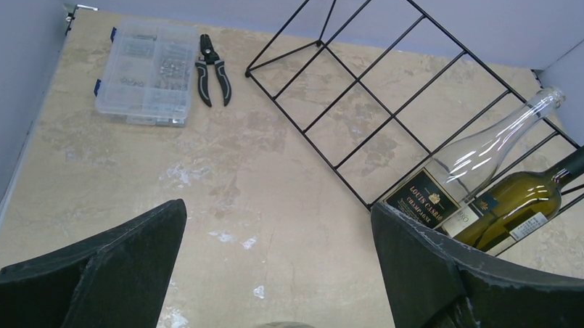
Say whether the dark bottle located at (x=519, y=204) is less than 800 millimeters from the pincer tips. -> Yes
